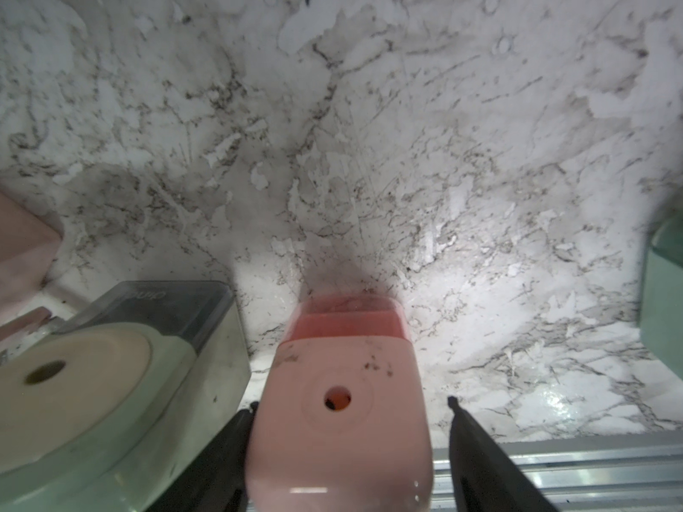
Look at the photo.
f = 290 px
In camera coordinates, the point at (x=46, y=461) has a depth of 6.5 cm.
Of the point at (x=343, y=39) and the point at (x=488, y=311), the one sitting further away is the point at (x=488, y=311).
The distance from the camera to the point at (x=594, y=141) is 10.3 cm.
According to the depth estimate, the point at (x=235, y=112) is 10.6 cm from the camera.
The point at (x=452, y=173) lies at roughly 11.1 cm from the camera.
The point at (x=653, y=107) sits 9.7 cm from the camera.
